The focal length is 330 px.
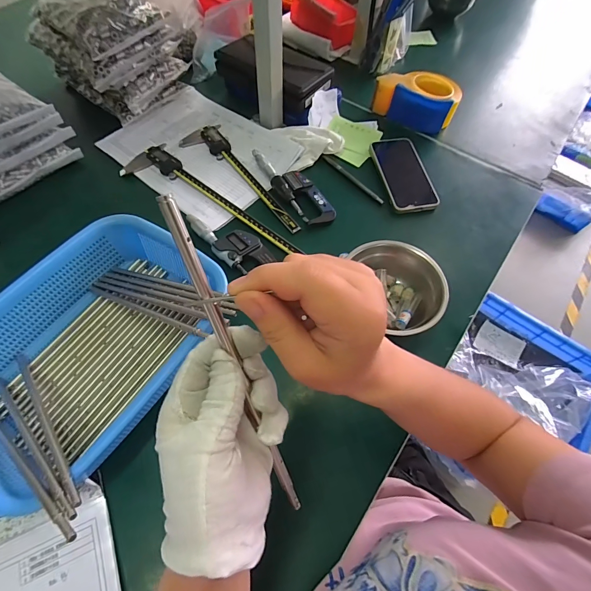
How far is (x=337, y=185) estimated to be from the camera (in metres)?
0.536

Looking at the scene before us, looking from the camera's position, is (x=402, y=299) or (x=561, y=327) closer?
(x=402, y=299)

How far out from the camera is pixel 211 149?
0.560m

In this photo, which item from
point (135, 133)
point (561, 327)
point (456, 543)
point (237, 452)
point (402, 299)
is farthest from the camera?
point (561, 327)

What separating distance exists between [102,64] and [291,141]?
0.305 metres

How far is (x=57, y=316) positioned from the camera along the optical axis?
1.352 ft

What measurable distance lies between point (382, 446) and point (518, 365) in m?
0.589

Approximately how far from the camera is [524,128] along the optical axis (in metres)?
0.606

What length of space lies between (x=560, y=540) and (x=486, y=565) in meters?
0.049

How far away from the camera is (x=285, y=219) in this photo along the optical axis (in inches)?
19.74

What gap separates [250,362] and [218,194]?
0.390 meters

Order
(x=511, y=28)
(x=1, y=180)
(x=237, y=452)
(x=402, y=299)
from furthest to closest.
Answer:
(x=511, y=28)
(x=1, y=180)
(x=402, y=299)
(x=237, y=452)

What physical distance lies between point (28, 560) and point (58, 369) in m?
0.178

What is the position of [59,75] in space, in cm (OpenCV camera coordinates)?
(-42.9, -40.0, 60.8)

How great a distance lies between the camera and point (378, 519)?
1.200 feet

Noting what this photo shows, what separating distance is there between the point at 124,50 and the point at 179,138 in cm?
13.8

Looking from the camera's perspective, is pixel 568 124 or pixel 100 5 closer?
pixel 100 5

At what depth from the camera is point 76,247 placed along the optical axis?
15.73 inches

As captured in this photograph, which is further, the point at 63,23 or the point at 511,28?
the point at 511,28

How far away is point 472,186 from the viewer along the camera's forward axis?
1.756ft

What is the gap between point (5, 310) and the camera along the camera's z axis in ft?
1.203

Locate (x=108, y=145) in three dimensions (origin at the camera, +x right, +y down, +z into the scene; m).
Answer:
(-0.314, -0.252, 0.562)

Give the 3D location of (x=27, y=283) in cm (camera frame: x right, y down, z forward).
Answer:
(-30.1, -1.3, 37.6)
